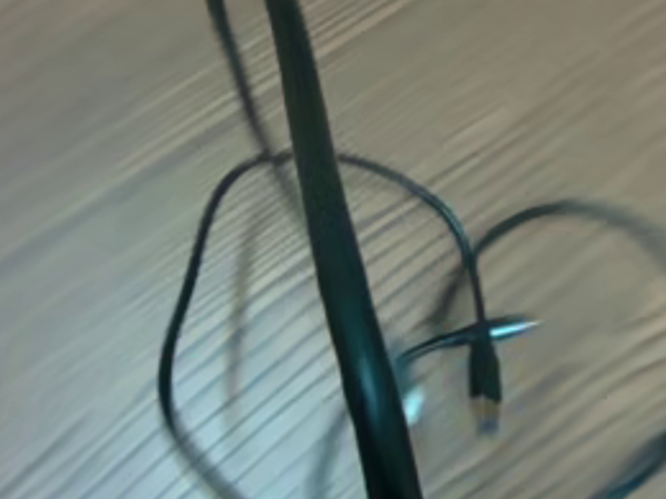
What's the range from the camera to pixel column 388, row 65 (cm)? 45.1 centimetres.
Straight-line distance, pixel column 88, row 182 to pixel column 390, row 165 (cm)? 15.1 centimetres.
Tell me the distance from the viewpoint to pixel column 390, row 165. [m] 0.433 metres.
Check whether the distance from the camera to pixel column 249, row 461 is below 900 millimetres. Yes.
